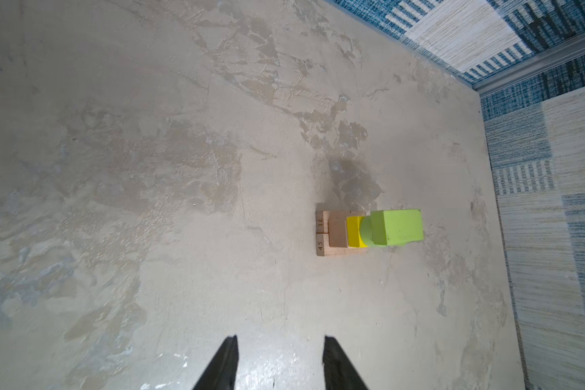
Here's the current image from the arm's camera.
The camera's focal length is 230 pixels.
1. Would a finger opening of 3 inches be too small for the lime green bar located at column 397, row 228?
A: No B: Yes
A
2. Pick right or left: which way should the lime green bar move to be centred horizontally in this photo?
A: right B: left
B
